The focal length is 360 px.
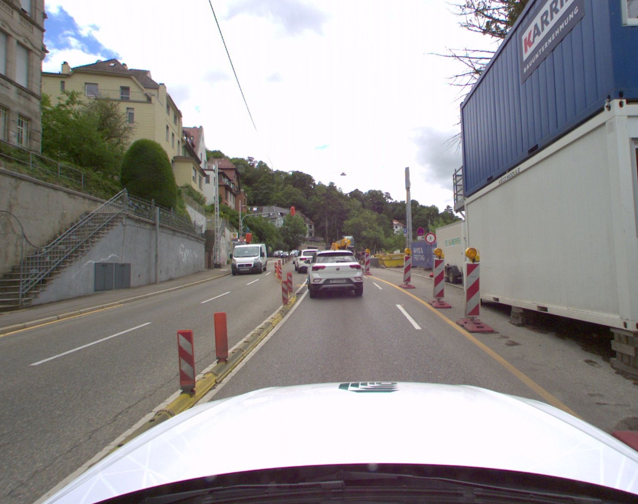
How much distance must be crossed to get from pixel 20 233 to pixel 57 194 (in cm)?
217

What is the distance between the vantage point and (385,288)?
13567 millimetres

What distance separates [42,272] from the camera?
1277cm

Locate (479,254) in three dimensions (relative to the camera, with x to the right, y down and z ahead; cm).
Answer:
(419, 6, 877)

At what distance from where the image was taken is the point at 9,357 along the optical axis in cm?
655

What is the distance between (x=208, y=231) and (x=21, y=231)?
26034 millimetres

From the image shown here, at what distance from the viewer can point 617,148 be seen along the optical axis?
3.96m

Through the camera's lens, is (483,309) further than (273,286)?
No

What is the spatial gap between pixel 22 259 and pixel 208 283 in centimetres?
893

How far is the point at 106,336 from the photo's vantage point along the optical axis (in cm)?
765

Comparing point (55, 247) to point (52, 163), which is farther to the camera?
point (52, 163)

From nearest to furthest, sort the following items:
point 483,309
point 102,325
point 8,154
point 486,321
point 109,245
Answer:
point 486,321 → point 483,309 → point 102,325 → point 8,154 → point 109,245

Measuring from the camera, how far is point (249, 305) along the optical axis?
10.9 m

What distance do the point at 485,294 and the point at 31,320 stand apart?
37.0 ft

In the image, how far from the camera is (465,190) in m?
9.77

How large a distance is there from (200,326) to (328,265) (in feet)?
13.8

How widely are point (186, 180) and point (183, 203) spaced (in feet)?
69.8

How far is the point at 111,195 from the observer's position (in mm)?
19315

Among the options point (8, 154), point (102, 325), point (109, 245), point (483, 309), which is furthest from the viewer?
point (109, 245)

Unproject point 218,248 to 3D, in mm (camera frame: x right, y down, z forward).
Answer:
(-8630, -313, 33028)

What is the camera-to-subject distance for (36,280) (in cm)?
1256

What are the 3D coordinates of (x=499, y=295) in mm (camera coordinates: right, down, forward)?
(4124, 979, 7655)

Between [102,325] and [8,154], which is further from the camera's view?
[8,154]
